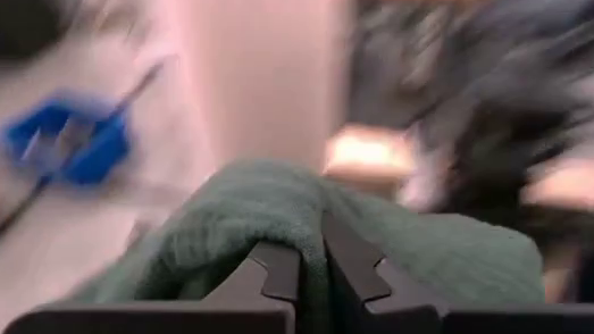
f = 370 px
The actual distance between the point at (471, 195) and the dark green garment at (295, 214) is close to 28 cm.
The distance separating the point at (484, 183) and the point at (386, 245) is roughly 25 cm.
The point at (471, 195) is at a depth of 33 cm.
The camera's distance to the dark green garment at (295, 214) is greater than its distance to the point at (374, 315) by 4 cm.
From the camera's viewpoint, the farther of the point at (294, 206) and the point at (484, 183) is the point at (484, 183).
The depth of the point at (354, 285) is 6 cm.
